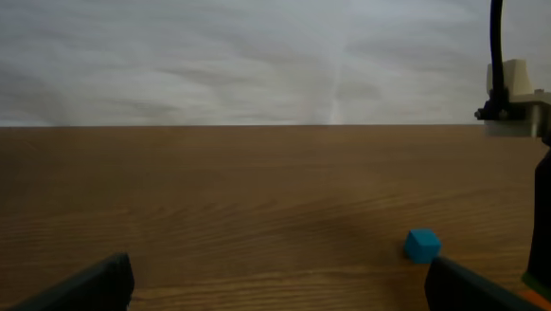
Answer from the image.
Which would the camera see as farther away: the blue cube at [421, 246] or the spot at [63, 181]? The spot at [63, 181].
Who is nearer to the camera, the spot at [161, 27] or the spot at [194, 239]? The spot at [194, 239].
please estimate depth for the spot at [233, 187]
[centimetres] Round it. 44cm.
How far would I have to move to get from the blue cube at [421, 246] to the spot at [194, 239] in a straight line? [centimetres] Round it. 25cm.
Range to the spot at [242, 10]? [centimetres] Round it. 54cm.
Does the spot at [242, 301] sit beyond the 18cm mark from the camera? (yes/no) Yes.
